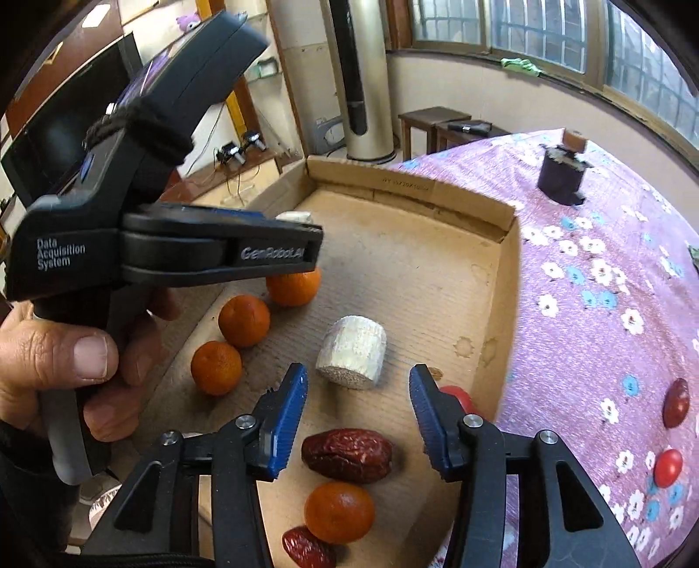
For this image, determine the depth of the spot at pixel 242,313. Measure in inches. Round it. Leave out the unit.
6
If I'm looking through this camera, how far away is the spot at pixel 516,185? Measure in inches. Round it. Leave out the unit.
10
If I'm looking through this camera, how far away is the spot at pixel 322,126? Measure in inches. Round it. Leave out the unit.
69
How far is the spot at pixel 428,291 from where the picture was taken? Measure in inches. Round it. Leave out the unit.
7
Distance from camera to the spot at pixel 208,123 minus distance to the spot at pixel 282,299: what is it? Measure in inches. Round it. Leave out the unit.
46
i need the depth for the spot at pixel 327,107
Measure in inches. Round it. Leave out the unit.
65
Give the 3D distance separating the spot at pixel 428,291 and the spot at pixel 282,299. Measure in inches. Round it. Leave out the unit.
4
